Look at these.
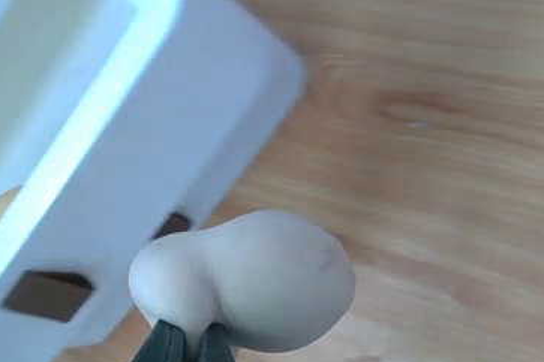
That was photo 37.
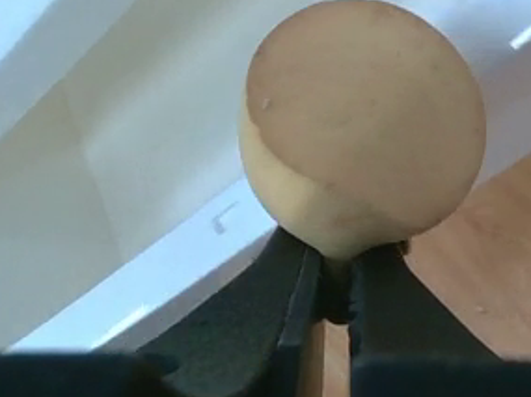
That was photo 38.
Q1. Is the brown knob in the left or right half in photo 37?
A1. left

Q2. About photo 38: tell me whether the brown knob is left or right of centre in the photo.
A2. right

